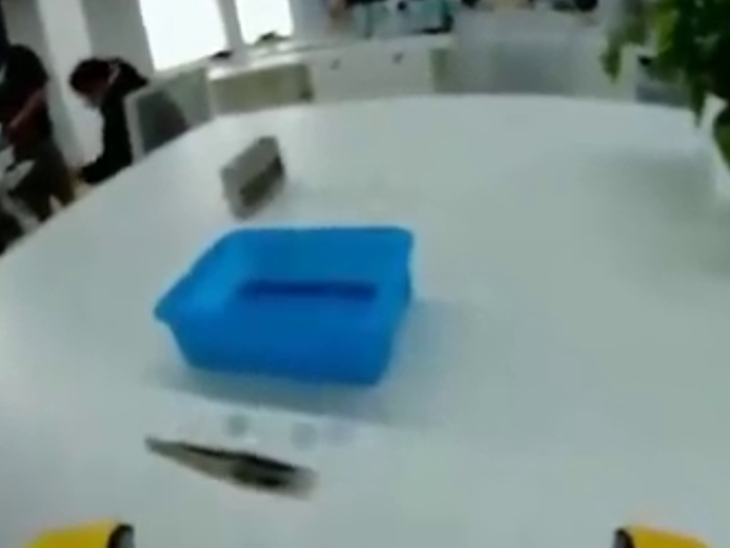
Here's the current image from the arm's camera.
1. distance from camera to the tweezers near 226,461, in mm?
254 mm
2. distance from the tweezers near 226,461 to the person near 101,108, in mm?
1868 mm
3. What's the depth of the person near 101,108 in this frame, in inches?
63.4 in
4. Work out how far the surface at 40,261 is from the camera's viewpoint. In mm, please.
590 mm
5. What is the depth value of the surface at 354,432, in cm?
26.1 cm
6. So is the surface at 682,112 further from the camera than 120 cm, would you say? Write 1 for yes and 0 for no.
0
